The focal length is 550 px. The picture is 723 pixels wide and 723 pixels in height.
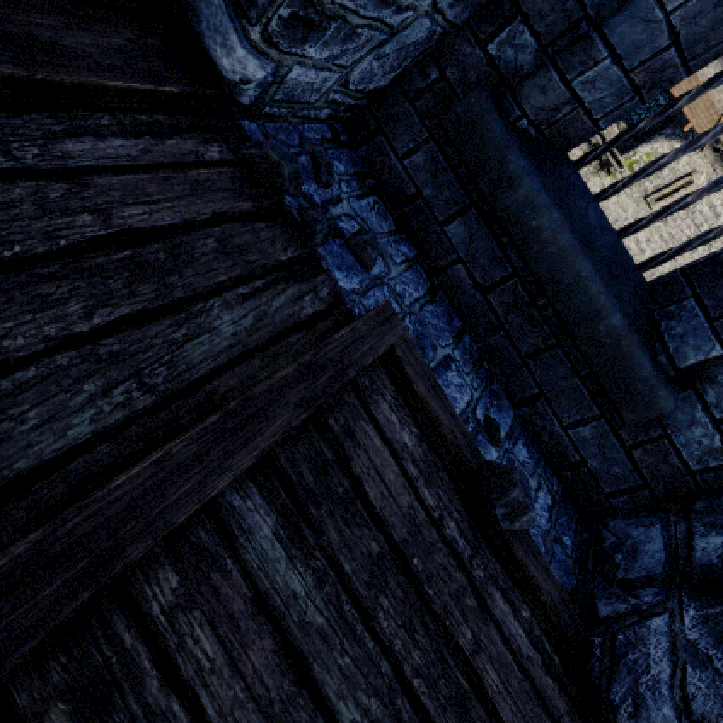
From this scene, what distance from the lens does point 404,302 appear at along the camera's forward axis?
9.47ft

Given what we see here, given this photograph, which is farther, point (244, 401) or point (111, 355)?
point (244, 401)

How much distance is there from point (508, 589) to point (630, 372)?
1.23 m

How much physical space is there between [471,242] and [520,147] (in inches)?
23.5

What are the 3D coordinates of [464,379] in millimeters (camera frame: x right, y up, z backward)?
(548, -82, -3054)

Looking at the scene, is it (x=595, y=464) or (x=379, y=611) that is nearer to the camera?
(x=379, y=611)

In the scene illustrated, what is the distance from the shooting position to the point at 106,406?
1384mm

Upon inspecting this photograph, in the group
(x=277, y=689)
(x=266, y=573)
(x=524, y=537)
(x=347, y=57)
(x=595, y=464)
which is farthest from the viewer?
(x=595, y=464)

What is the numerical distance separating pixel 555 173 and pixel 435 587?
84.3 inches

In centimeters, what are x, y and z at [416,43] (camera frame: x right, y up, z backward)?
(28, 162, -264)

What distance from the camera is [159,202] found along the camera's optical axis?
180 centimetres

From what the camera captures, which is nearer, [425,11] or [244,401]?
[244,401]

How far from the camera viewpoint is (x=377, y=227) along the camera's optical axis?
3009mm

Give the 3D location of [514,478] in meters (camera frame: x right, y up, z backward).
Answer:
(0.64, -0.48, -2.45)

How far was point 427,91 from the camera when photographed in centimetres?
294

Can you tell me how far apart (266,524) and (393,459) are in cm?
70

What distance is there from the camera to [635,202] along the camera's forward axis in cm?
3019

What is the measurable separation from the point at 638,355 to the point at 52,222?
263cm

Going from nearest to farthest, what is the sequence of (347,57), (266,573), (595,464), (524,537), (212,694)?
(212,694)
(266,573)
(347,57)
(524,537)
(595,464)

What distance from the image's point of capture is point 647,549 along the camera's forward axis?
298 cm

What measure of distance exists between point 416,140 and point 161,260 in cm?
191

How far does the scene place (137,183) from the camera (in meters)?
1.76

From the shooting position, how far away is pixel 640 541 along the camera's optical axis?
121 inches
